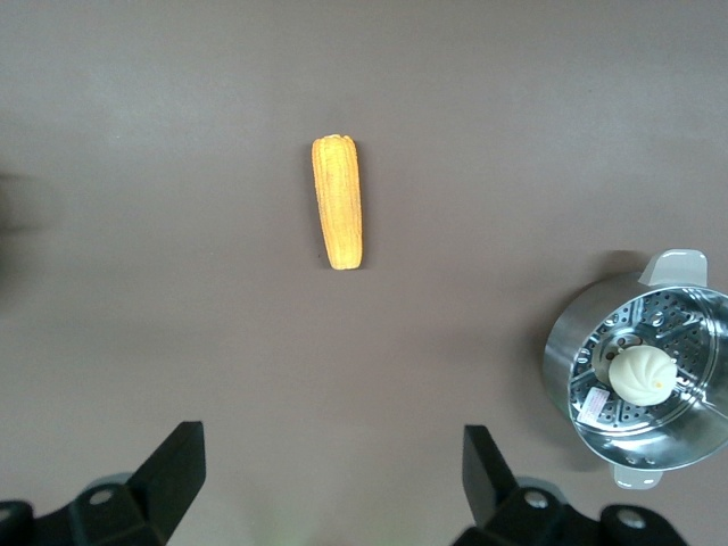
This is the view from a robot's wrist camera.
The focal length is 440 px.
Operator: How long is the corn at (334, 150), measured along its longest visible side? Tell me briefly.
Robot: Estimated 15.3 centimetres.
